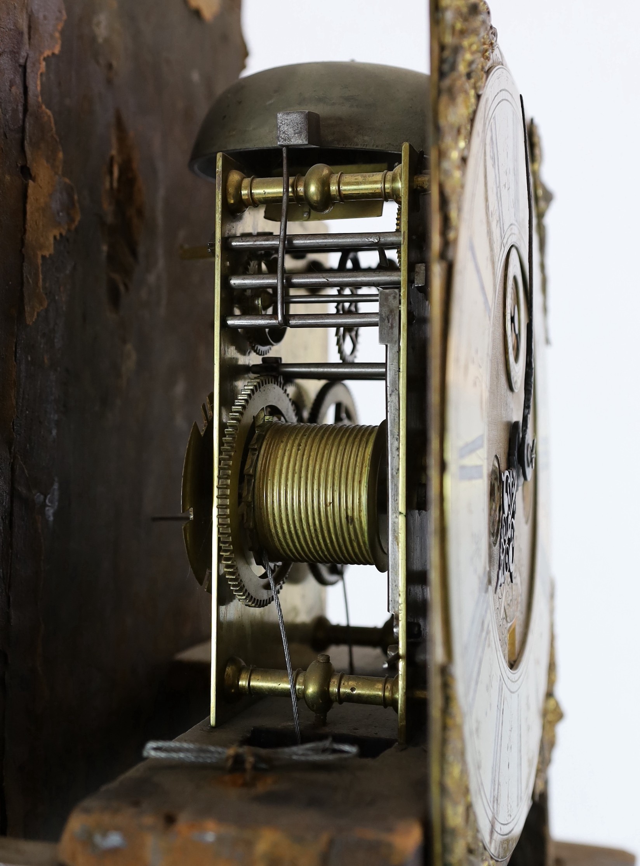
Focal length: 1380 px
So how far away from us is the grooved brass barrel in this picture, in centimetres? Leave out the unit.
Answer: 41.0
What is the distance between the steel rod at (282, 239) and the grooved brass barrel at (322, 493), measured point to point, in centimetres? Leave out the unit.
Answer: 7.6
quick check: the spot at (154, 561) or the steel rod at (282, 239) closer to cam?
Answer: steel rod at (282, 239)
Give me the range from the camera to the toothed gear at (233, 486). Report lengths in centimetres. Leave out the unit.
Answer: 41.3
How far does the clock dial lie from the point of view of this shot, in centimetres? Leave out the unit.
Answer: 37.5
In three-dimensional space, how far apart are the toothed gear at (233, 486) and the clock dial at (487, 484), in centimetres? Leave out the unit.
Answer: 8.0
